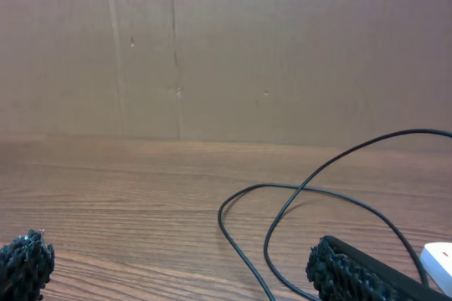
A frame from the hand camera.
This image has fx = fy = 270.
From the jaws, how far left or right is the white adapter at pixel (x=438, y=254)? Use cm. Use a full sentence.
The left-right offset of the white adapter at pixel (x=438, y=254) with respect to the end effector is 26.2 cm to the right.
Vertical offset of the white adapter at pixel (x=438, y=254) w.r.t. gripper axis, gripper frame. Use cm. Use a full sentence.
The up/down offset of the white adapter at pixel (x=438, y=254) from the tool axis, in the gripper's own frame, is 14.6 cm down.
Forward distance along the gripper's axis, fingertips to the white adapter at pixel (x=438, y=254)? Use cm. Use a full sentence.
The approach depth from the fingertips to the white adapter at pixel (x=438, y=254) is about 14.1 cm.
